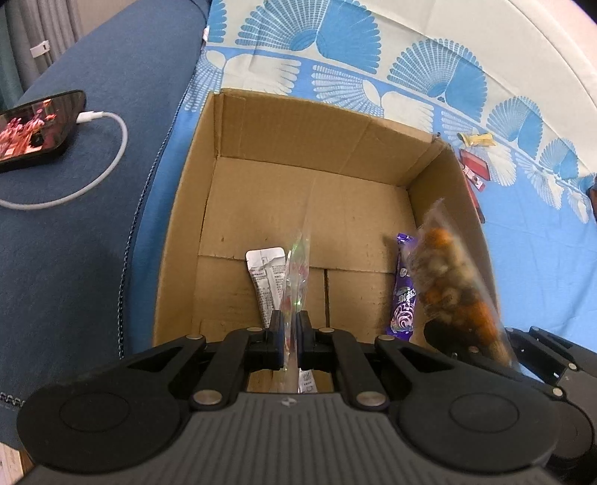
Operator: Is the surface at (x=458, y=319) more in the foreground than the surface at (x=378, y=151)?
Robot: Yes
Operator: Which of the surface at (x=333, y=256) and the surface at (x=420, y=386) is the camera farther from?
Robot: The surface at (x=333, y=256)
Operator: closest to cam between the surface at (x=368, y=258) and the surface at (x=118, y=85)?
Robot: The surface at (x=118, y=85)
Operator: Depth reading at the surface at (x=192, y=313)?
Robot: 243 millimetres
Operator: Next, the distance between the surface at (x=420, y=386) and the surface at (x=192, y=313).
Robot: 223 millimetres
